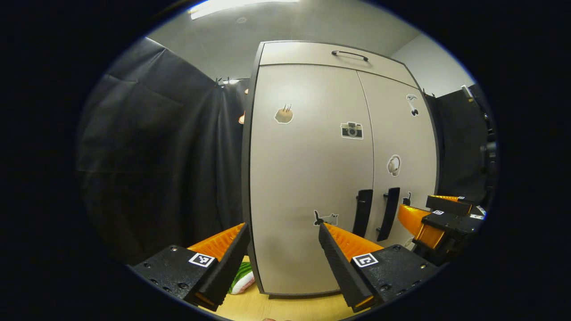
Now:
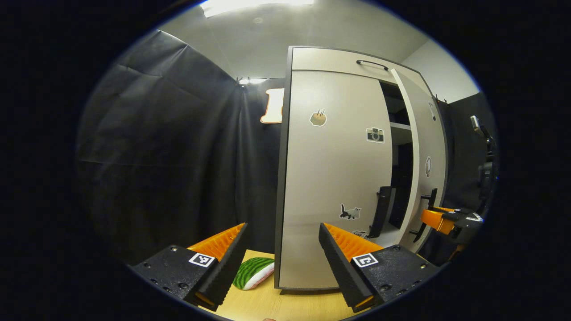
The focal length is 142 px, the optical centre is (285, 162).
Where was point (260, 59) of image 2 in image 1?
[241, 59]
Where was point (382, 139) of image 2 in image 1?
[360, 135]
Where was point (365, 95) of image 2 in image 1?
[339, 87]
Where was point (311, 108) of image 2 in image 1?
[277, 103]
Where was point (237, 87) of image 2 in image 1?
[216, 88]
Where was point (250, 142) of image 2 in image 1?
[229, 144]
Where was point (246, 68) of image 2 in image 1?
[227, 68]
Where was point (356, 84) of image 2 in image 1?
[329, 76]
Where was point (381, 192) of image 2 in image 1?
[361, 191]
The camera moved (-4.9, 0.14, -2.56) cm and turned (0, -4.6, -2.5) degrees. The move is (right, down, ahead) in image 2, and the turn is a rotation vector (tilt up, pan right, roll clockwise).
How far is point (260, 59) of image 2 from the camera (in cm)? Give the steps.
Same point in image 1: (241, 59)
Lens distortion: too large to triangulate
Depth by eye ~ 93.3 cm
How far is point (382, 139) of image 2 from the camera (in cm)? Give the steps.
Same point in image 1: (360, 135)
Lens distortion: too large to triangulate
Depth by eye ~ 28.0 cm
